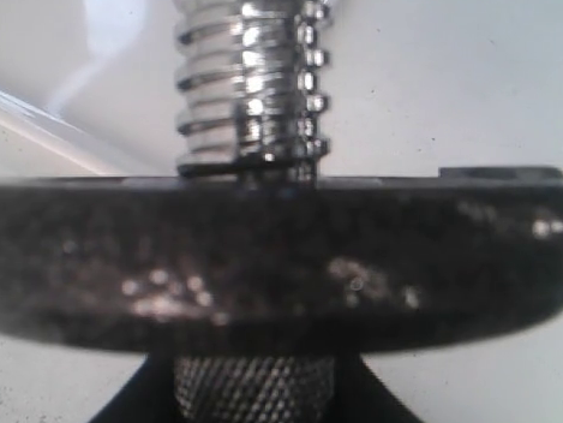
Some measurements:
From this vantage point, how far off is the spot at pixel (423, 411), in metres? 0.24m
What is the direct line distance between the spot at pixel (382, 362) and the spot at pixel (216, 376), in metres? 0.17m
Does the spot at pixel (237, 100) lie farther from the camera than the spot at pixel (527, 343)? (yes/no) no
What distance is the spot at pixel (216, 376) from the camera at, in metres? 0.08m
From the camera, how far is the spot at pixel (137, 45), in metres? 0.29m
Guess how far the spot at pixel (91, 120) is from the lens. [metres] 0.26m
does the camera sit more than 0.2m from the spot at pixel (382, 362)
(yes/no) yes
